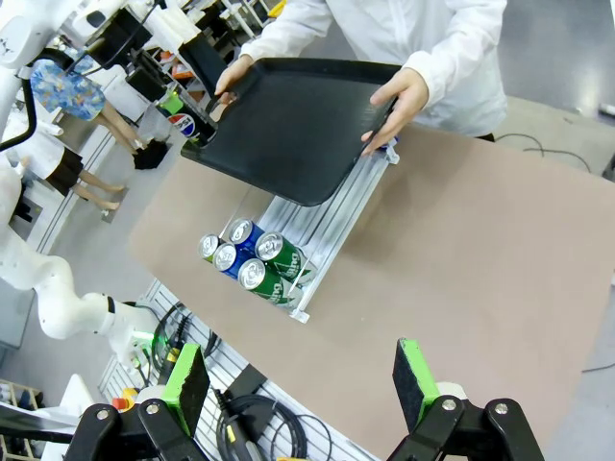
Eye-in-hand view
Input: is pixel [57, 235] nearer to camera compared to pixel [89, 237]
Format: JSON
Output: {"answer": false}
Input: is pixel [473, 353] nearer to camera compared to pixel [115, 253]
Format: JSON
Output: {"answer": true}
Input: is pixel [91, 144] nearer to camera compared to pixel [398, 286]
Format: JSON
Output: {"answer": false}
